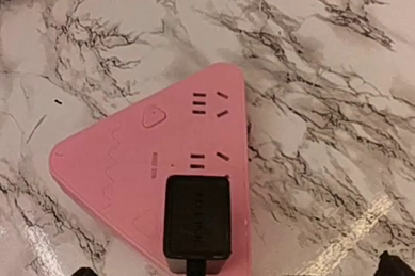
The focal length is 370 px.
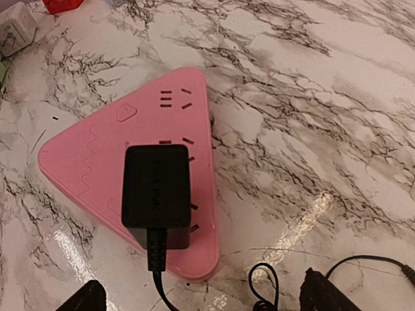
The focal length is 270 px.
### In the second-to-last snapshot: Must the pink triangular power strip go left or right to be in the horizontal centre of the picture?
Right

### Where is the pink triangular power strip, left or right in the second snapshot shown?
Left

